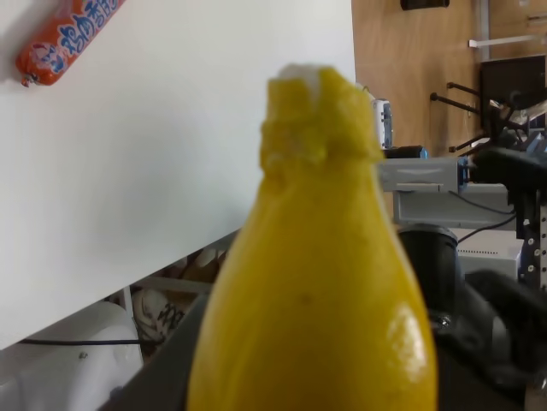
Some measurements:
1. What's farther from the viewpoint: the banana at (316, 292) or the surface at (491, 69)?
surface at (491, 69)
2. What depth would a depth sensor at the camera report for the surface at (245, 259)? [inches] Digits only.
3.1
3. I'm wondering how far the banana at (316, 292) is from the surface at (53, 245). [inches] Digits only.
13.3
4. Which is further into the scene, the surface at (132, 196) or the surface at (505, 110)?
surface at (505, 110)
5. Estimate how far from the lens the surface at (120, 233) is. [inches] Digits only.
16.6
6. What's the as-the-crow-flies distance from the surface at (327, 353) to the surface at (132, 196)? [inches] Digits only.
15.2
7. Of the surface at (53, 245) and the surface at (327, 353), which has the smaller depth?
surface at (327, 353)
